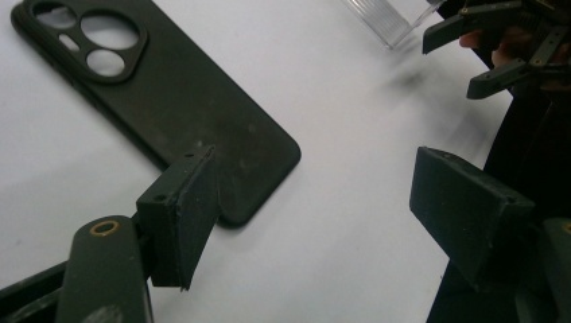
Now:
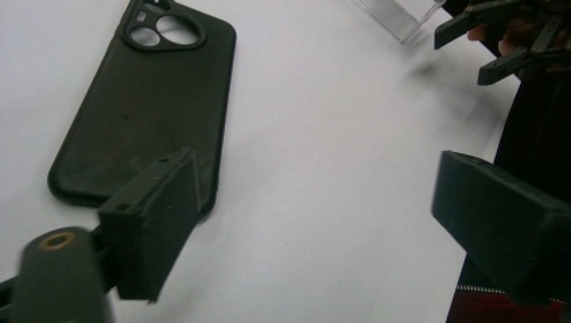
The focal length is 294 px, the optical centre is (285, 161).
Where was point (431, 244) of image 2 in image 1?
[396, 278]
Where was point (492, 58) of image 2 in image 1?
[484, 69]
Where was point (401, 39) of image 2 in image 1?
[390, 44]
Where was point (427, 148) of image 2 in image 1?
[404, 167]
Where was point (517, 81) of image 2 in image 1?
[509, 97]
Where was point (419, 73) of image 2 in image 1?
[405, 81]
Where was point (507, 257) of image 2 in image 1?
on the gripper
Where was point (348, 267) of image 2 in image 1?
[294, 307]
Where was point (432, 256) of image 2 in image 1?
[396, 292]
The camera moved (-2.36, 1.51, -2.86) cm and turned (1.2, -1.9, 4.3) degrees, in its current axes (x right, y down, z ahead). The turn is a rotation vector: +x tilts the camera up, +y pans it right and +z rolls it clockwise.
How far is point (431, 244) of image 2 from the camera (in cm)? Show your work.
In image 1: (396, 278)
Lens distortion: small
Corrected for the turn = (396, 278) rotated by (-1.2, 1.9, -4.3) degrees = (417, 278)
Disparity in y = 278 - 244 = 34 px
Pixels from centre = 278 - 161 = 117 px
Depth = (focal length × move down - pixels from centre × move ahead) / disparity = (294 × 1.51 - 117 × (-2.86)) / 34 = (443.94 - (-334.62)) / 34 = 778.56 / 34 = 22.9 cm
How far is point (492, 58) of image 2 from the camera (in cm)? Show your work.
In image 1: (484, 69)
Lens distortion: small
Corrected for the turn = (484, 69) rotated by (-1.2, 1.9, -4.3) degrees = (490, 58)
Disparity in x = 490 - 492 = -2 px, too small to triangulate
Depth ≈ 47.7 cm
